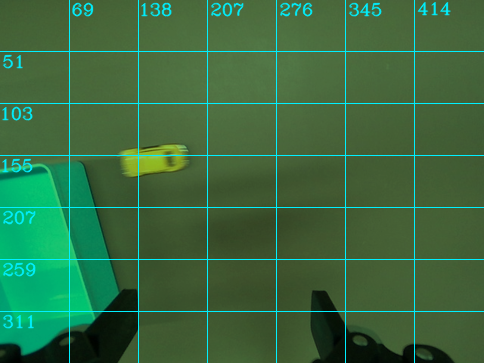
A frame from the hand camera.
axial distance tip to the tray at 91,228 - 13.3 in
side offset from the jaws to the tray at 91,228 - left by 10.0 in
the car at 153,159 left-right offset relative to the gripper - left by 5.6 in
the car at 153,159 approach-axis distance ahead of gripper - 13.1 in
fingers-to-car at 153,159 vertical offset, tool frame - up by 3.0 in
